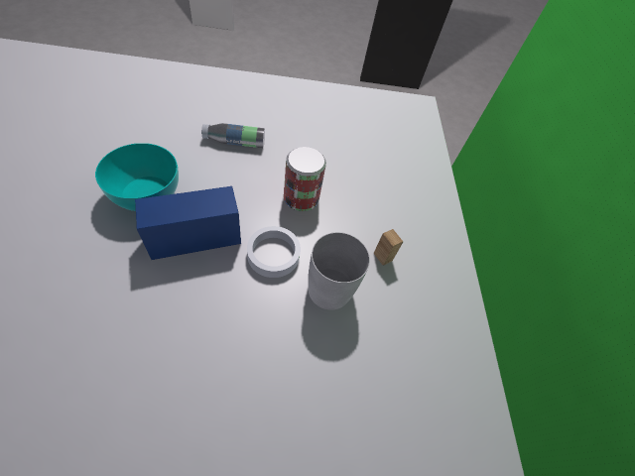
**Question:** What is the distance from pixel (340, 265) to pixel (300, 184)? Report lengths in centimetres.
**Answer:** 16.5

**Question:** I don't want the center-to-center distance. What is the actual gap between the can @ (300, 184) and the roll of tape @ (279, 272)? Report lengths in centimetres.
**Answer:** 6.4

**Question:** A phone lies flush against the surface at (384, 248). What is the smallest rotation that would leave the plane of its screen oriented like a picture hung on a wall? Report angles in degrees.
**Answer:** 0

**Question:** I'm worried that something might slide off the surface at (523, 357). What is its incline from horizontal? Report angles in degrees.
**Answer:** 90

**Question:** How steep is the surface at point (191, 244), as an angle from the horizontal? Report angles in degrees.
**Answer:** 90

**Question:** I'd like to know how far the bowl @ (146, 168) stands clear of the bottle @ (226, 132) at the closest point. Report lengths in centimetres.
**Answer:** 11.5

